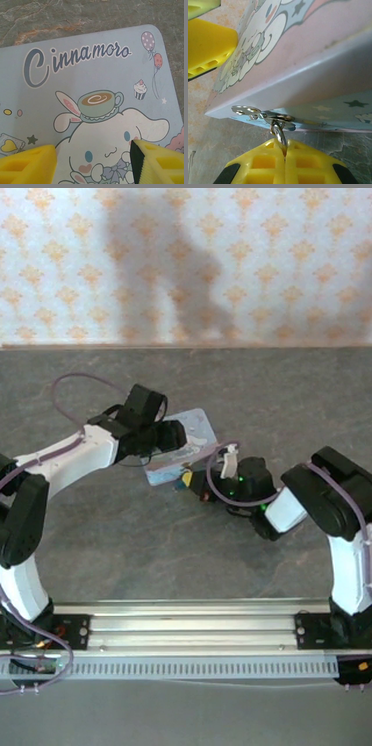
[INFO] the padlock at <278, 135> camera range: 8.5 cm.
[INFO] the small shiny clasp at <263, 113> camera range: 8.1 cm.
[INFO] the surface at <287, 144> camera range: 8.4 cm.
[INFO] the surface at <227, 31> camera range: 12.4 cm.
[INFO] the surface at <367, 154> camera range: 8.1 cm.
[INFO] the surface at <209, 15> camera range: 59.0 cm.
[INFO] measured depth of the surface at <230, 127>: 31.2 cm.
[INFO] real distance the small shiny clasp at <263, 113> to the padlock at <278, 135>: 1.6 cm.
